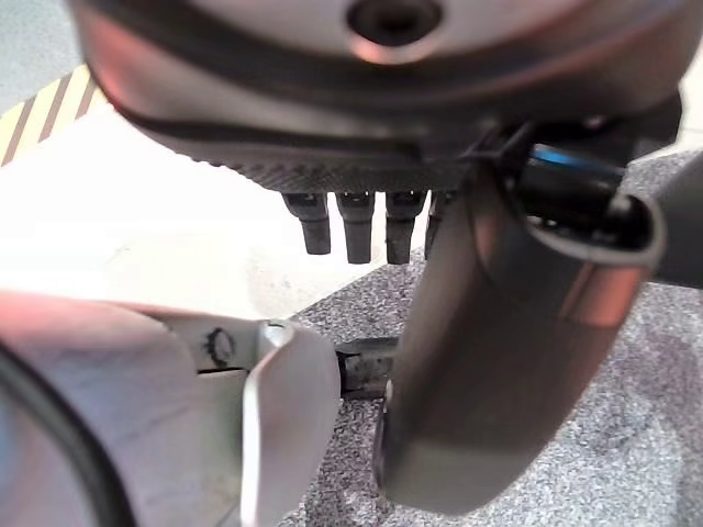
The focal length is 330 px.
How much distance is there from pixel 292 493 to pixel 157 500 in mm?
50

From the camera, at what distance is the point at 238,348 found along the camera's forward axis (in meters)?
0.11

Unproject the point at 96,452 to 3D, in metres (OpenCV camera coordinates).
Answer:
(-0.056, 0.036, 0.067)

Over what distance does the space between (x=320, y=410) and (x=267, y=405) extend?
42mm

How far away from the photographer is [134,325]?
8.3 centimetres

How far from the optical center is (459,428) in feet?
0.21

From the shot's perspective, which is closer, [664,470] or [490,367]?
[490,367]

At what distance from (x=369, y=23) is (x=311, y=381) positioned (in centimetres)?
12.3

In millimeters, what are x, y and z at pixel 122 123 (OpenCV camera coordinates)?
(-309, -192, 416)

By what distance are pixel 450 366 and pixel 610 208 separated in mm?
36

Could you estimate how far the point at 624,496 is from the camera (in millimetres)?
369

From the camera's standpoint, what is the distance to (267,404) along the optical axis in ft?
0.34

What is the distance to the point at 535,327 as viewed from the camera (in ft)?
0.17

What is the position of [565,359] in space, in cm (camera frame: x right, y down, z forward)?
(3.2, 1.4, 5.4)

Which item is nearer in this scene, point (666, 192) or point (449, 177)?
point (449, 177)

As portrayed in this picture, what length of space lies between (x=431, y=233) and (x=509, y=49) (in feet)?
0.40

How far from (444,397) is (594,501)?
446 mm

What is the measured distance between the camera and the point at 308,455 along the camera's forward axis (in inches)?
4.88

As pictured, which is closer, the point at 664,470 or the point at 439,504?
the point at 439,504

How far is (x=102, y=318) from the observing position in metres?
0.08

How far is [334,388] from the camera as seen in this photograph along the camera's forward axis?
0.562ft

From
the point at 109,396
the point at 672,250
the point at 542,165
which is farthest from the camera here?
the point at 672,250

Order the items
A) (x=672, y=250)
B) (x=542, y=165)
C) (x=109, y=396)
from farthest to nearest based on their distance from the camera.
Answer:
1. (x=672, y=250)
2. (x=109, y=396)
3. (x=542, y=165)
